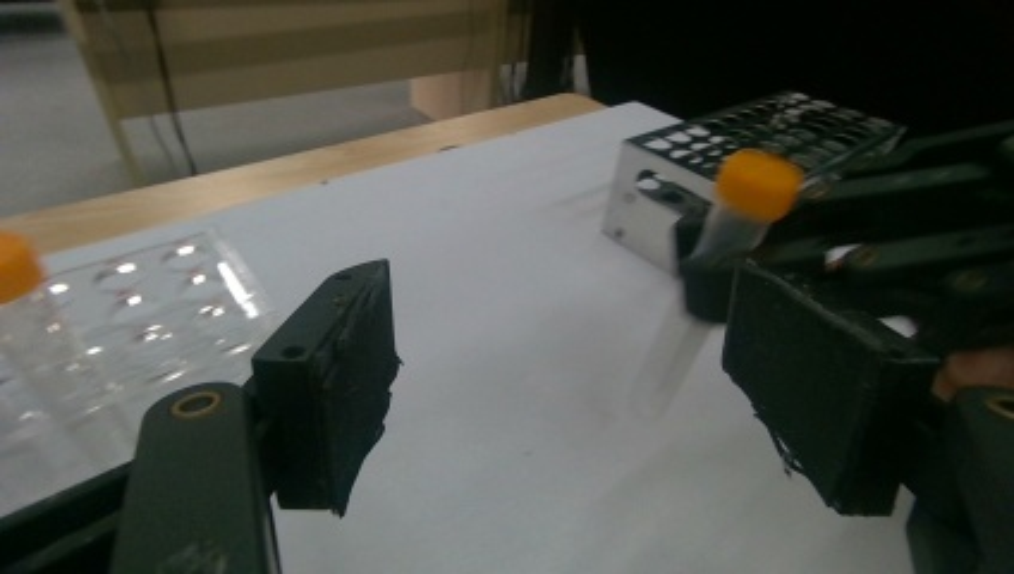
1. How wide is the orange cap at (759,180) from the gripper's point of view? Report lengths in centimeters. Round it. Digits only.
2
